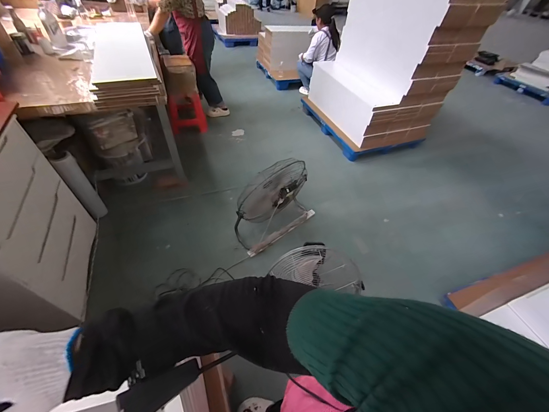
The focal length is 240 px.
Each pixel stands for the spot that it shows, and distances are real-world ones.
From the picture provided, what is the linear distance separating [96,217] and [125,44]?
1243mm

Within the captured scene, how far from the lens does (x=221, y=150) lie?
2.297 meters

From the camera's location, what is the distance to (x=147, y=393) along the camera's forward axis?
0.218 meters

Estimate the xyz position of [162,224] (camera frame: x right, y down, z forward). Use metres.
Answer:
(-0.746, 0.123, 1.605)

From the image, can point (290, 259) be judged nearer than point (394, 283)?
Yes

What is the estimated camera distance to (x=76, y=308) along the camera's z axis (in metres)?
1.174

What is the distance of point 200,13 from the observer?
1.824 m

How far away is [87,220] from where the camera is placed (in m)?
1.434

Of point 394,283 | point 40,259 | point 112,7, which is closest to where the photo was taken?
point 40,259

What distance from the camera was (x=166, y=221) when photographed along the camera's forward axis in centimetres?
161.7

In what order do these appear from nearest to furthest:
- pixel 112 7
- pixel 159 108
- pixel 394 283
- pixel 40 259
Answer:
1. pixel 40 259
2. pixel 159 108
3. pixel 394 283
4. pixel 112 7

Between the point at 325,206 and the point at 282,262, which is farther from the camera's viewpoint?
the point at 325,206

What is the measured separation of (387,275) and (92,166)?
218.9 centimetres

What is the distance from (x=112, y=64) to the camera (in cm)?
167.3

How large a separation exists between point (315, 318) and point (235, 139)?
2264 millimetres

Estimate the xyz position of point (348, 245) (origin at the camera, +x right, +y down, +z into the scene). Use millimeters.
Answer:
(579, 308, 1896)

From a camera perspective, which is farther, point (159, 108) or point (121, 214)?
point (121, 214)

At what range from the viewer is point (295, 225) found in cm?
164.3

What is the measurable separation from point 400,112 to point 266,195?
144.1 centimetres

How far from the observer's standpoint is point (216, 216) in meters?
1.624

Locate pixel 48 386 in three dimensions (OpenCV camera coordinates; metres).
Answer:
(-0.192, 0.153, 0.205)

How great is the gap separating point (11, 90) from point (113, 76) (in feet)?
1.788

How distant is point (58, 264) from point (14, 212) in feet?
1.014
